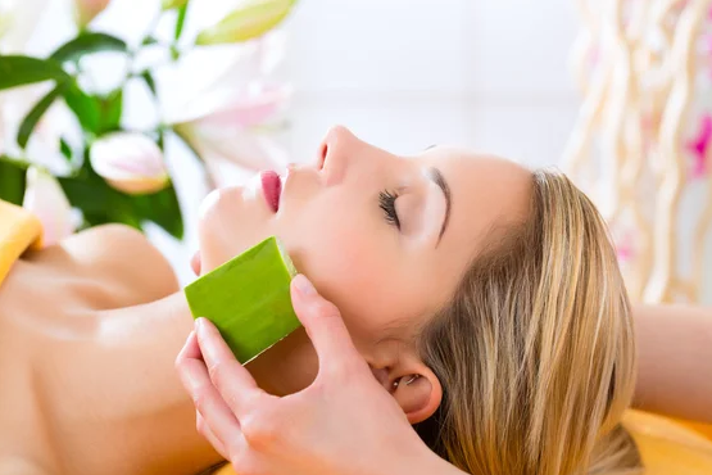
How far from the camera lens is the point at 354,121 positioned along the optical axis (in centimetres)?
255

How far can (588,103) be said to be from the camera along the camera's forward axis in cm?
209

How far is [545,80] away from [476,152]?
5.06 ft

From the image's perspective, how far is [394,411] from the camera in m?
0.94

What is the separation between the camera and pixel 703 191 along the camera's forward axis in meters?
2.59

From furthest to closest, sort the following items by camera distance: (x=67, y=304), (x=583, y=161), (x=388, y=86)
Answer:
(x=388, y=86), (x=583, y=161), (x=67, y=304)

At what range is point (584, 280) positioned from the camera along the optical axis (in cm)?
105

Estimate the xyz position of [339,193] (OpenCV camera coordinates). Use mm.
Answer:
(-19, -50, 1030)

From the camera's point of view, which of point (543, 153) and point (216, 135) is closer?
point (216, 135)

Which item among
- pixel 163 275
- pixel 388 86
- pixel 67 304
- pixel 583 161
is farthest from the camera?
pixel 388 86

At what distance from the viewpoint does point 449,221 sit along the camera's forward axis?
1.05 metres

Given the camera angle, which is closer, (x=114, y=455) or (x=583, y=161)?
(x=114, y=455)

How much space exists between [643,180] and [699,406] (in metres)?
1.25

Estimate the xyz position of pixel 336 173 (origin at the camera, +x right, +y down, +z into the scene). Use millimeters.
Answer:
(-22, -73, 1045)

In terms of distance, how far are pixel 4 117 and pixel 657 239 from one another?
1.40m

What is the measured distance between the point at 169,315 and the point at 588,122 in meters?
1.22

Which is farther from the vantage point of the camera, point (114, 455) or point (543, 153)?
point (543, 153)

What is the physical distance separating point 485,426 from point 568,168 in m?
1.18

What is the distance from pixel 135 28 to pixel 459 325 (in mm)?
1493

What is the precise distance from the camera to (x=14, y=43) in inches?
51.4

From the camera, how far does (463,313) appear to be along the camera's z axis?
105cm

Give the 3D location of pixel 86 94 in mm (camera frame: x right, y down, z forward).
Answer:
(-438, -233, 1479)

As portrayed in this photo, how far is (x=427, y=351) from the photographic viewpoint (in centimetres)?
105
